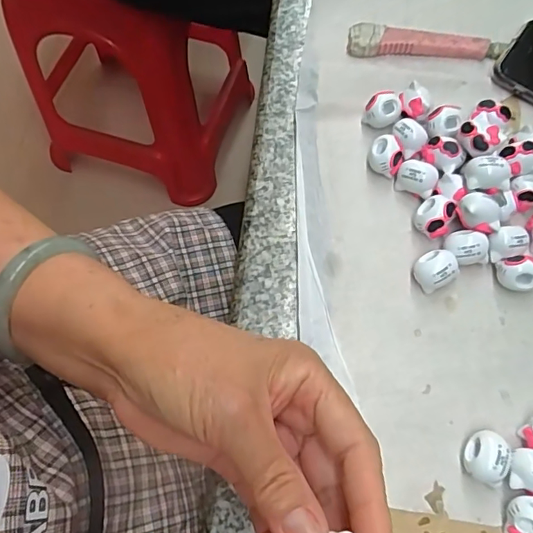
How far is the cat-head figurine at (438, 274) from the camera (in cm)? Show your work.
Endpoints: (415, 280), (455, 257)
Actual size ≈ 2.8 cm
Size in the image = √((455 - 415)² + (280 - 257)²) = 46 px
Focal length ≈ 490 px
Depth = focal length × actual size / size in the image = 490 × 2.8 / 46 = 29.8 cm
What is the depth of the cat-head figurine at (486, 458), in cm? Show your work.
Endpoints: (490, 430), (490, 486)
Actual size ≈ 2.9 cm
Size in the image = 486 - 430 = 56 px
Depth = focal length × actual size / size in the image = 490 × 2.9 / 56 = 25.4 cm
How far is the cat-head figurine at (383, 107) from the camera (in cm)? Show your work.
Endpoints: (364, 109), (401, 109)
Actual size ≈ 2.6 cm
Size in the image = 401 - 364 = 37 px
Depth = focal length × actual size / size in the image = 490 × 2.6 / 37 = 34.4 cm
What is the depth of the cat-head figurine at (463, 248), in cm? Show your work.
Endpoints: (443, 246), (489, 246)
Actual size ≈ 2.9 cm
Size in the image = 489 - 443 = 46 px
Depth = focal length × actual size / size in the image = 490 × 2.9 / 46 = 30.9 cm
